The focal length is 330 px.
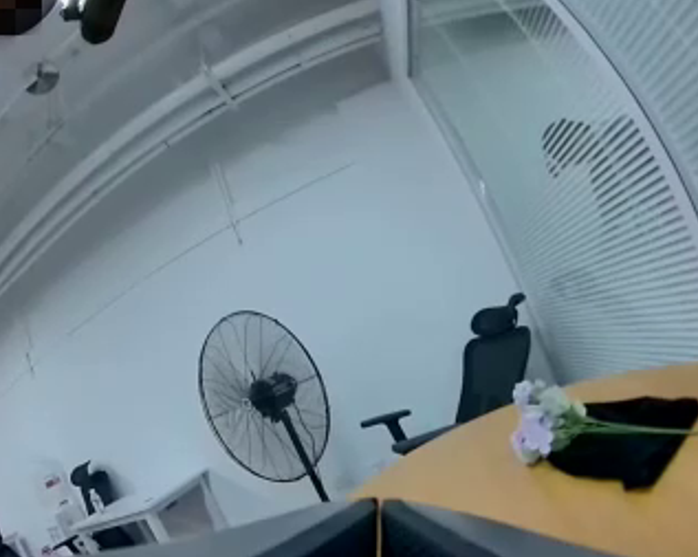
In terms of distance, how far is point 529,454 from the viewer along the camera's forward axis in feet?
1.48

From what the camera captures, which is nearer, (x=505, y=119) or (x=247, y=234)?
(x=505, y=119)

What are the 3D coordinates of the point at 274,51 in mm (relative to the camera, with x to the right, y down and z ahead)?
(-435, -1284, 1721)

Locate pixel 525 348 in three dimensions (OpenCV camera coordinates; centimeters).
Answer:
(63.9, 24.4, 107.0)

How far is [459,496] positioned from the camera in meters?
0.47

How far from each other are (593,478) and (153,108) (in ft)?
7.91

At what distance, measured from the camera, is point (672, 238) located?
52.7 cm

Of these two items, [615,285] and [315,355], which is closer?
[615,285]

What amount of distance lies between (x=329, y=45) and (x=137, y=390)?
255.0 cm

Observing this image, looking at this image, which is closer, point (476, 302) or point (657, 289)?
point (657, 289)

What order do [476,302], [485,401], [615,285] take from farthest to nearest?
[476,302]
[485,401]
[615,285]

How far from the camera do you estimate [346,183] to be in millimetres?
2030

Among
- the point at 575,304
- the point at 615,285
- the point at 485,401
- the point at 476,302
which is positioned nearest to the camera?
the point at 615,285

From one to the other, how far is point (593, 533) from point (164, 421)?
7.923 feet

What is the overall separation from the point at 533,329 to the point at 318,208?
1415 mm

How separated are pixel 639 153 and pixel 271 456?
1.66 meters

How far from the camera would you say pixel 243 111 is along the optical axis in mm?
2285

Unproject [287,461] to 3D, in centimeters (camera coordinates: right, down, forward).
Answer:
(-29.5, 81.3, 133.5)

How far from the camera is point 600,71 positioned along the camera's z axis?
0.56 m

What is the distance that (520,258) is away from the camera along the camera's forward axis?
1461 mm

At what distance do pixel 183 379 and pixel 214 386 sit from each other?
2.629 feet

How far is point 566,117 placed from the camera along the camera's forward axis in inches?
30.13

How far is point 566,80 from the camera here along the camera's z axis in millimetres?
694
